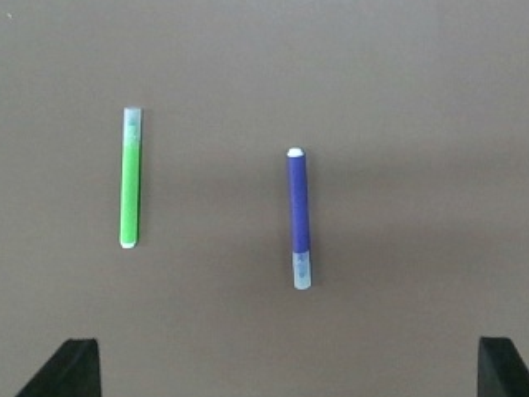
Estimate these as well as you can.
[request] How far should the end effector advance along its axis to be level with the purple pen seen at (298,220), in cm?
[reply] 42 cm
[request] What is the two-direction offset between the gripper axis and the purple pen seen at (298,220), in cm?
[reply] 2 cm left, 8 cm down
